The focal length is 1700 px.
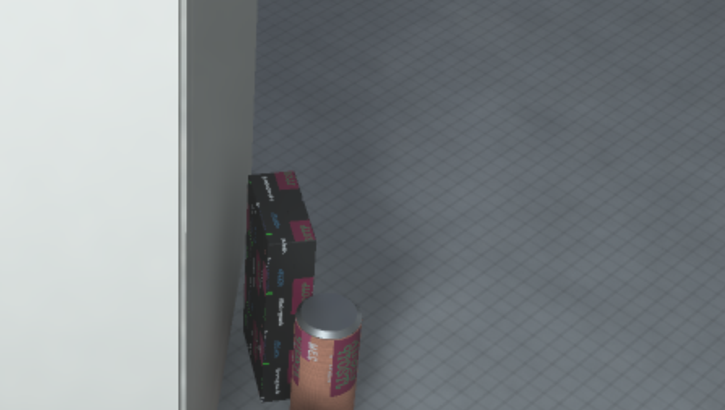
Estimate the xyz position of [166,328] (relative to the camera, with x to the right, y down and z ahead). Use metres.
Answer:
(-0.127, 0.080, 1.097)

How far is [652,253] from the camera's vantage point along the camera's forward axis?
164.0cm

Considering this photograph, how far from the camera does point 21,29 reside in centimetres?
95.7

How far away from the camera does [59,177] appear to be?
102.3cm

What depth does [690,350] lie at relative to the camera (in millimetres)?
1539

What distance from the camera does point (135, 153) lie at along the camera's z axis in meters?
1.01

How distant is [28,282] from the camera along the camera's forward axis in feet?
3.54

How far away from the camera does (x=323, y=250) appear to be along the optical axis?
1.61m

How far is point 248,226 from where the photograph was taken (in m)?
1.43

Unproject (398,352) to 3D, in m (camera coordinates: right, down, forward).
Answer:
(0.031, 0.131, 1.511)

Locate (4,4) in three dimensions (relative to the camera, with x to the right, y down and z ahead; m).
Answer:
(-0.201, -0.113, 0.947)

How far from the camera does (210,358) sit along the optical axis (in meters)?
1.32
